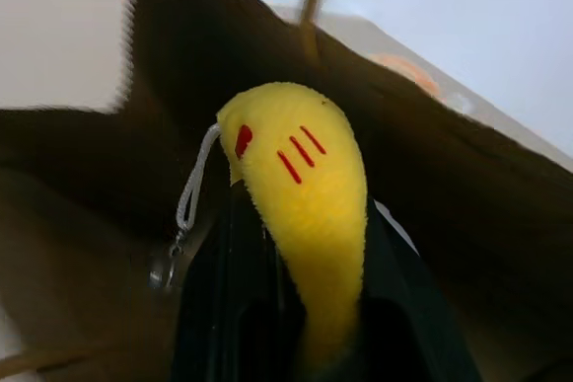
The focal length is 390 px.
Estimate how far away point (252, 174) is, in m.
0.068
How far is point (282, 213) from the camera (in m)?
0.063
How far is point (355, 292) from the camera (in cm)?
5.7
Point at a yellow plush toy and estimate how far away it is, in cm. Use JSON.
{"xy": [308, 186], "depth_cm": 6.3}
